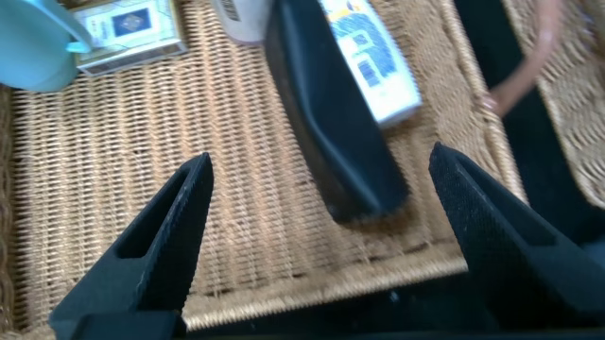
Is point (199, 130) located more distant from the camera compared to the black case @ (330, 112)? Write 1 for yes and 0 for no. 1
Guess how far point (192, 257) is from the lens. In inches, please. 3.9 inches.
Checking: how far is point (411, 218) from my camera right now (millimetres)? 254 millimetres.
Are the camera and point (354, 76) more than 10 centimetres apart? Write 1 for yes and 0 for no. 1
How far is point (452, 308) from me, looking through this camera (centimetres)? 24.1 centimetres.
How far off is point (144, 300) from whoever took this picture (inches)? 2.7 inches.
